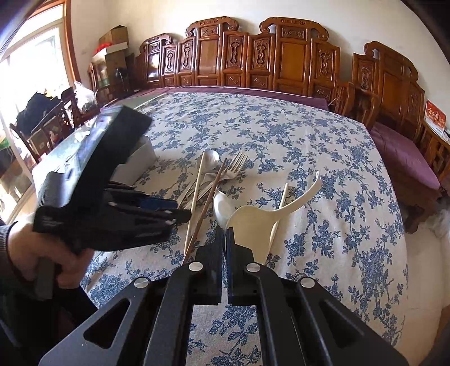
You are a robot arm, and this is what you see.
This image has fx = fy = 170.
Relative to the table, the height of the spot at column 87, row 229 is 5.1 inches.
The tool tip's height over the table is 3.5 inches.
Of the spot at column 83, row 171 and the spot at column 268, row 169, the spot at column 268, row 169 is lower.
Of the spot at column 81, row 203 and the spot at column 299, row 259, the spot at column 299, row 259 is lower.
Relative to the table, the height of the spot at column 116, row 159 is 6.1 inches.
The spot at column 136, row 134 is 6.4 inches above the table.
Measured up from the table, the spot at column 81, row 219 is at 5.4 inches.
